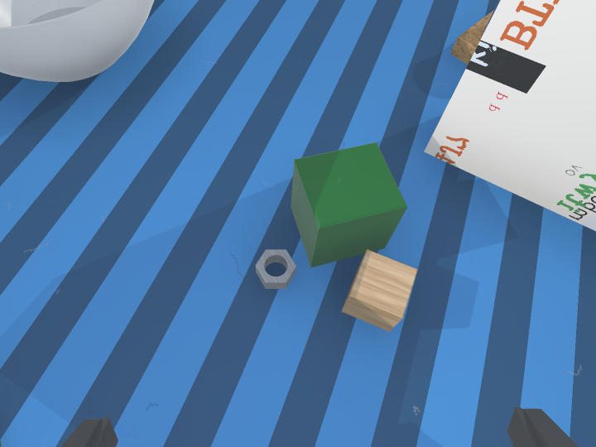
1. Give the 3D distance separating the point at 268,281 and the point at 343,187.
About 5.3 cm
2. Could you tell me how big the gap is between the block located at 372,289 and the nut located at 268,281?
About 2.6 cm
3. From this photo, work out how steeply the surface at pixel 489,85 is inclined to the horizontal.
About 90 deg
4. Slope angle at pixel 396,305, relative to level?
About 0 deg
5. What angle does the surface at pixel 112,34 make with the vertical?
About 23 deg
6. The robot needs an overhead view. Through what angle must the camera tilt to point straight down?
About 28 deg
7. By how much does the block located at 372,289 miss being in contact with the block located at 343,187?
About 0.6 cm
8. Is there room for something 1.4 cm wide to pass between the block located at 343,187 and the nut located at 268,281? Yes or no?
No
